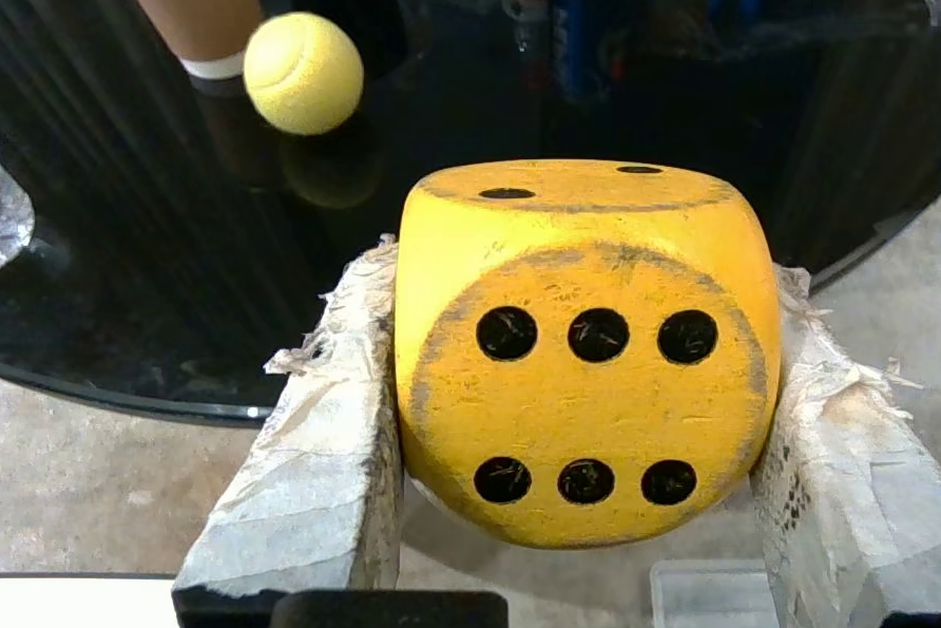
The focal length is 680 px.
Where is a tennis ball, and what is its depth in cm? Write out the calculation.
Location: (301, 60)
Endpoints: (303, 12), (303, 135)
Span in pixels = 135 - 12 = 123 px
True span: about 6.5 cm
Depth = focal length * true span / span in pixels = 680 * 6.5 / 123 = 35.9 cm
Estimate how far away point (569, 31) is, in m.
0.452
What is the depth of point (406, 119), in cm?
41.2
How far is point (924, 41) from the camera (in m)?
0.429
